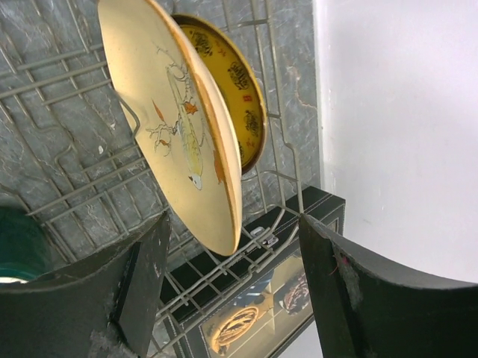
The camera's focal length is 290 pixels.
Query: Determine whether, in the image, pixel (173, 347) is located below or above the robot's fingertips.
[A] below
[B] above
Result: [A] below
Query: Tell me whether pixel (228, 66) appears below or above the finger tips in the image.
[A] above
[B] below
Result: [A] above
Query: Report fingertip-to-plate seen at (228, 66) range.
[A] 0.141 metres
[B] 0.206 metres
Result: [A] 0.141 metres
